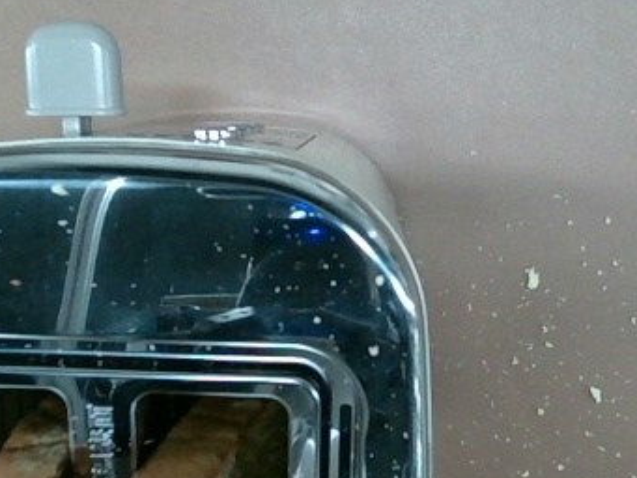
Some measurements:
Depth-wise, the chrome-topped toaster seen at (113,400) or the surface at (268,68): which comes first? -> The nearer one is the chrome-topped toaster seen at (113,400).
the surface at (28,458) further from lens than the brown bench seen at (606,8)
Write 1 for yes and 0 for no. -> 0
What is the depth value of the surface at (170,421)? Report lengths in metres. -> It's 0.18 metres away.
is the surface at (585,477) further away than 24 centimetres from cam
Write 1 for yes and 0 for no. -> 1
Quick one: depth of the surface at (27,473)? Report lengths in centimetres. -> Estimated at 17 centimetres.
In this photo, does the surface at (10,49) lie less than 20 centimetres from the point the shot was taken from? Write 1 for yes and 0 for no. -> 0
